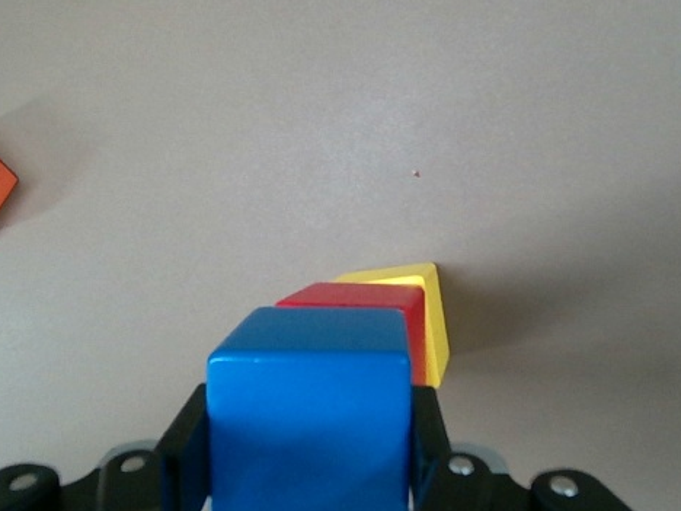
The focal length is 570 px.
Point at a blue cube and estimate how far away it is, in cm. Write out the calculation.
Pixel: (307, 441)
Edges: (209, 427), (411, 430)
Apparent span = sqrt((411 - 209)^2 + (430 - 427)^2) = 202 px
Actual span ≈ 4.9 cm
Depth = focal length * actual span / apparent span = 570 * 4.9 / 202 = 13.8 cm
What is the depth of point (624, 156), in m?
0.262
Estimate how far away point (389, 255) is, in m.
0.291
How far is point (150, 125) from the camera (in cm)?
32.2
